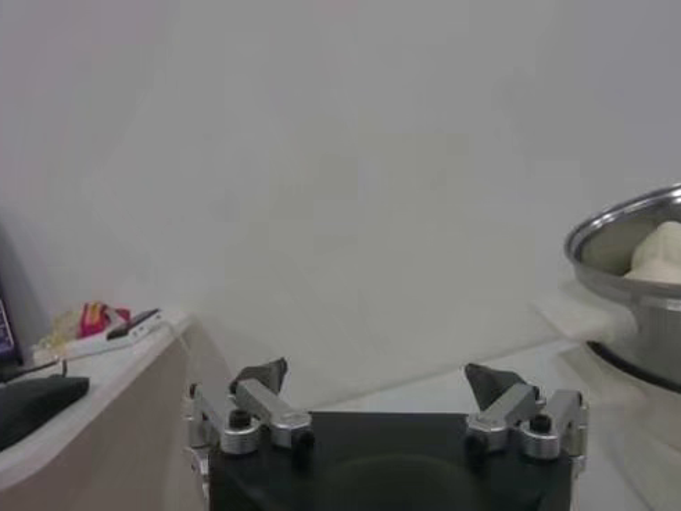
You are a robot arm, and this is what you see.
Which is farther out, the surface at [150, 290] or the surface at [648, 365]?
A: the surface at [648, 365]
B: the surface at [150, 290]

B

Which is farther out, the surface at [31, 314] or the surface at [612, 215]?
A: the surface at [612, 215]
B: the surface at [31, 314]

B

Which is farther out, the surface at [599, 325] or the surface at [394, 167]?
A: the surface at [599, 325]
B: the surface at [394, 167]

B

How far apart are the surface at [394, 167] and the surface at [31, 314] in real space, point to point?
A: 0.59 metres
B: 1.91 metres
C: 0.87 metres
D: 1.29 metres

A

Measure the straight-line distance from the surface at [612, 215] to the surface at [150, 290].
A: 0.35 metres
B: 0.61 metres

B

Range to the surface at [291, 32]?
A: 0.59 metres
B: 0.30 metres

A

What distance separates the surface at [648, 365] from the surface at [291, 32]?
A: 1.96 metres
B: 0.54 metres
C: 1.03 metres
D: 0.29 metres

B

